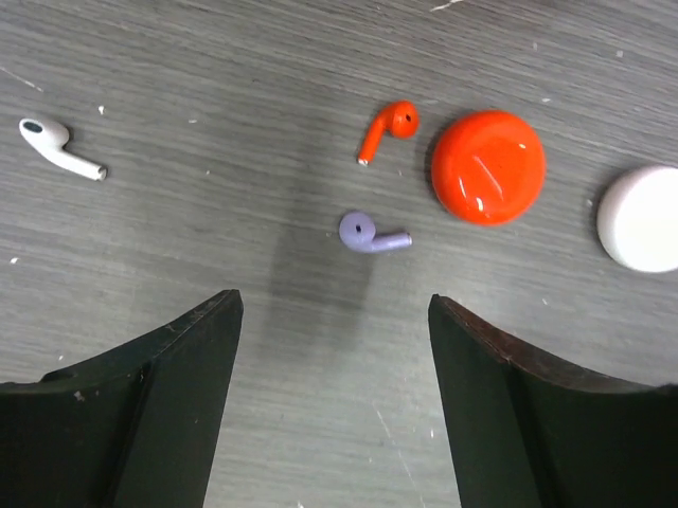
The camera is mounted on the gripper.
What is the distance between the camera and pixel (37, 265)?
Answer: The range from the camera to pixel (37, 265) is 0.173 m.
Pixel (515, 82) is less than 0.11 m from camera, true?
Answer: No
Depth comparison between pixel (5, 338) and pixel (160, 477): which is farther?
Answer: Ranking pixel (5, 338) and pixel (160, 477) by depth, the farther comes out as pixel (5, 338).
How far is pixel (372, 365) from where the picture was taken?
Answer: In this image, the depth of pixel (372, 365) is roughly 0.195 m.
Please tell me the depth of pixel (334, 133) as seen from the camera.
Answer: Pixel (334, 133) lies at roughly 0.181 m from the camera.
